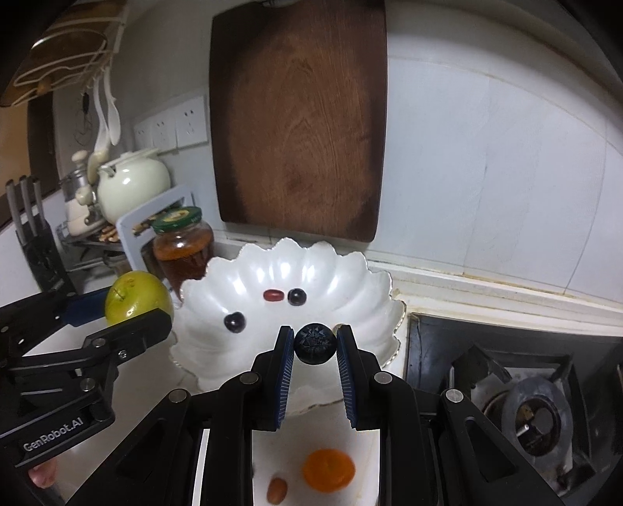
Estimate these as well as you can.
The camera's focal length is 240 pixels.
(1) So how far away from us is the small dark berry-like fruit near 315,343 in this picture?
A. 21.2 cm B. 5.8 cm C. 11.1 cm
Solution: C
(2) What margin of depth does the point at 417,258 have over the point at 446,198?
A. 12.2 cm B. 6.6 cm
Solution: B
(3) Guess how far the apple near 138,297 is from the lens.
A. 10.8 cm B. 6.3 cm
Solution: A
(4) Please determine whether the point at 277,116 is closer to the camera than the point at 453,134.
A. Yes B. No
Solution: B
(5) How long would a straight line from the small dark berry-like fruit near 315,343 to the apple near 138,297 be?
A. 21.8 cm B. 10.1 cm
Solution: B
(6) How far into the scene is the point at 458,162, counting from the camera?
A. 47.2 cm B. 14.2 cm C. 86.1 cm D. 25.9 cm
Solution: D
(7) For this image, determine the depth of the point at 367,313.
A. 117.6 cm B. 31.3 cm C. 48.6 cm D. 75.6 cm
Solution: B
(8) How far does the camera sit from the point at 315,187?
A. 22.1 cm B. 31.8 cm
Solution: B
